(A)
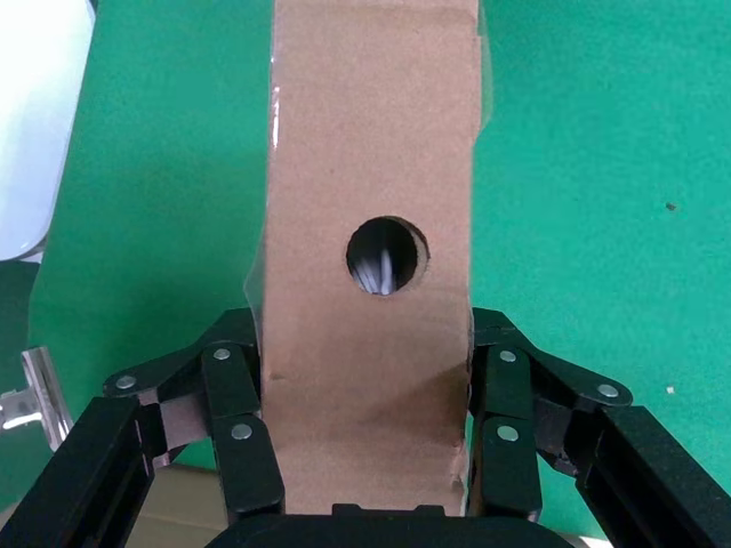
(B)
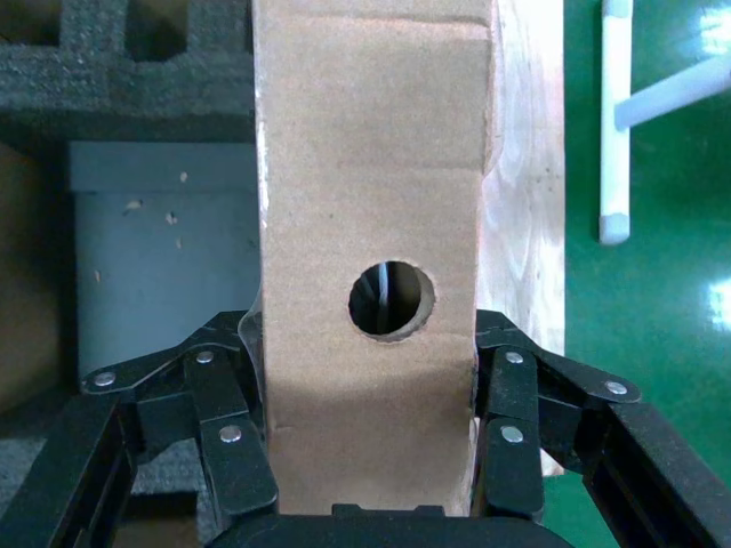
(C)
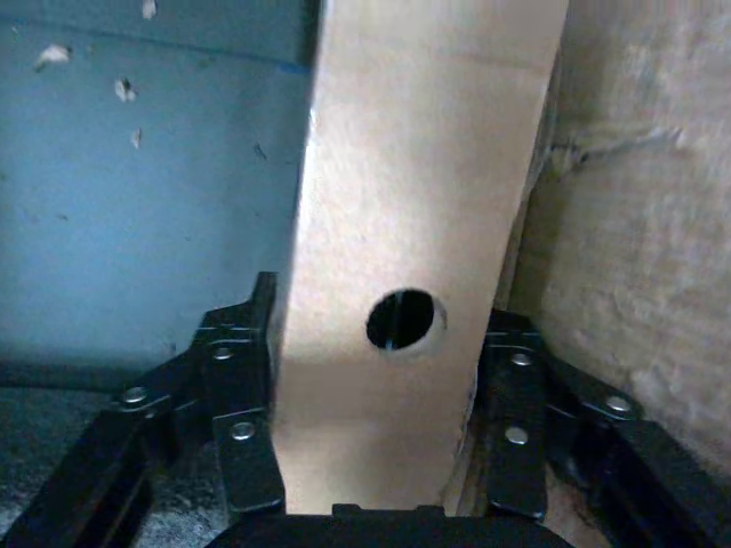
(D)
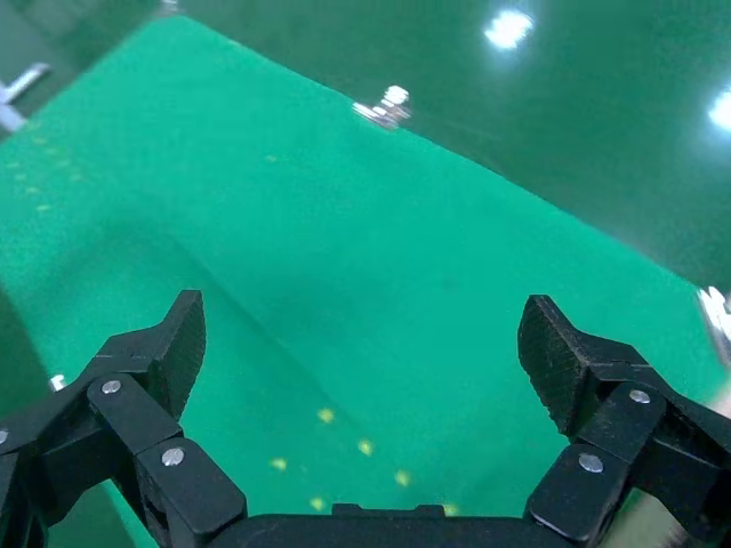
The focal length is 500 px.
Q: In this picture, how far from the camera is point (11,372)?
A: roughly 148.7 cm
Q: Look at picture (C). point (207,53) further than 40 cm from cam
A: no
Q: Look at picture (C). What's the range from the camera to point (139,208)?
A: roughly 23.9 cm
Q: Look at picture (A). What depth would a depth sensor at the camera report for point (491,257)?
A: roughly 37.8 cm
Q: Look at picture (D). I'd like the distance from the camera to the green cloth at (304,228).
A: roughly 66.9 cm
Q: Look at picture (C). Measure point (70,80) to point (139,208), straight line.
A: roughly 6.4 cm
